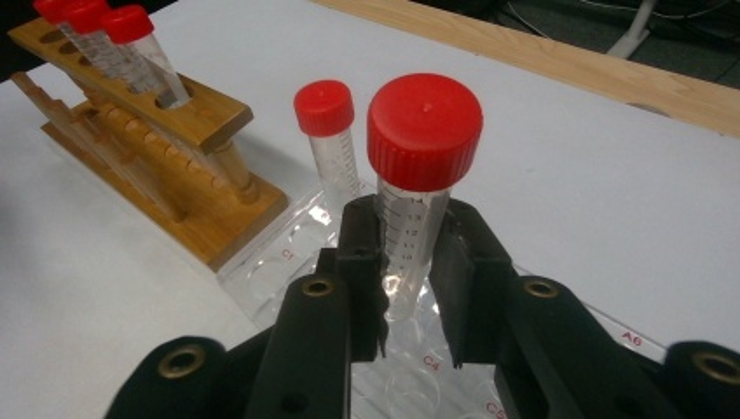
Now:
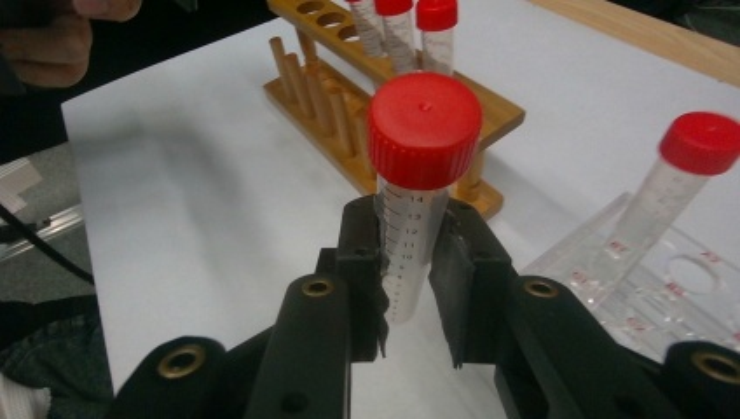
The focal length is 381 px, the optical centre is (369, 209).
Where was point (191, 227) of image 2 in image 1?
out of view
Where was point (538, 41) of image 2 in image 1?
[330, 40]
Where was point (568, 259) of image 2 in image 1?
[281, 238]
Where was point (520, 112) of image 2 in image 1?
[244, 108]
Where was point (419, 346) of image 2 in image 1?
hidden
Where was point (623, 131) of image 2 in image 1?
hidden
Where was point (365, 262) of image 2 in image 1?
on the gripper
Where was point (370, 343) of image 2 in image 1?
on the gripper
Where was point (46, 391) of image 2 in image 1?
out of view
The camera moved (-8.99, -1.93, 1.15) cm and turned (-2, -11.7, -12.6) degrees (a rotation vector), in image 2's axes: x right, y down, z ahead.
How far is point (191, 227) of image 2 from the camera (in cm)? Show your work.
In image 1: out of view, so can't triangulate
Depth by eye ≈ 28.6 cm
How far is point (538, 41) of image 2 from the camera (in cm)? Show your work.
In image 1: (330, 40)
Lens distortion: small
With the camera's turn undone = (330, 40) rotated by (2, 11.7, 12.6) degrees = (448, 26)
Shift in x = 448 - 538 = -90 px
Pixels from centre = 448 - 369 = 79 px
Depth = (focal length · move right - pixels from centre · move ahead) / shift = (381 · (-8.99) - 79 · 1.15) / (-90) = (-3425.19 - 90.85) / (-90) = -3516.04 / (-90) = 39.1 cm
